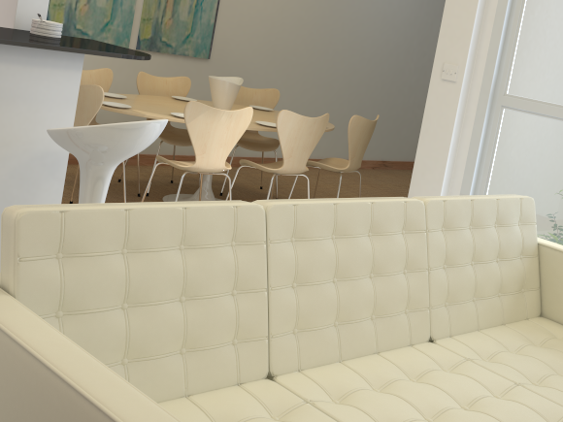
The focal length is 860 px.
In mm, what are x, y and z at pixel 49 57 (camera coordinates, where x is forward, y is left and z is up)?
(3463, 944, 621)

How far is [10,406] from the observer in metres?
1.77

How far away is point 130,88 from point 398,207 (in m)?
4.93

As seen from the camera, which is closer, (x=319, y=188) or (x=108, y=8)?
(x=108, y=8)

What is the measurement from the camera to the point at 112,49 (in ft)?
12.2

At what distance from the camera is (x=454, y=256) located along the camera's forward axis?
10.5 feet

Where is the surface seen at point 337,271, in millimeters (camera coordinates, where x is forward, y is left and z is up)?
(2754, -177, -187)

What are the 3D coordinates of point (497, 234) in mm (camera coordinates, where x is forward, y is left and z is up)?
(3420, -856, -91)

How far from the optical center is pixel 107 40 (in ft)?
23.5

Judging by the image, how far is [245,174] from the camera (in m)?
8.27

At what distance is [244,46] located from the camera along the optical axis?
821 cm

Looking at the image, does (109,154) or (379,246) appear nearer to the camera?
(379,246)

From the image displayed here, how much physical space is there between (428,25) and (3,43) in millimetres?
7594

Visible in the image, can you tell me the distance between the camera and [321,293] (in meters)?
2.69

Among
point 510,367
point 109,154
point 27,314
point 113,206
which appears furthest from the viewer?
point 109,154

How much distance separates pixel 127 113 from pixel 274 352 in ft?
11.1

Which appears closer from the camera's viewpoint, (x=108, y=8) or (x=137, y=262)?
(x=137, y=262)

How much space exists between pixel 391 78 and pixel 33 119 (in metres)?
6.87

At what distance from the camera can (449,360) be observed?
2.96 meters

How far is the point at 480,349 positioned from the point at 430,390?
52 cm

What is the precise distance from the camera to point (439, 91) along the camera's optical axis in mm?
5596

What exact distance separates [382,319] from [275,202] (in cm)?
62

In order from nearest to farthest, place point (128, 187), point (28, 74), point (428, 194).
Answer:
1. point (28, 74)
2. point (428, 194)
3. point (128, 187)
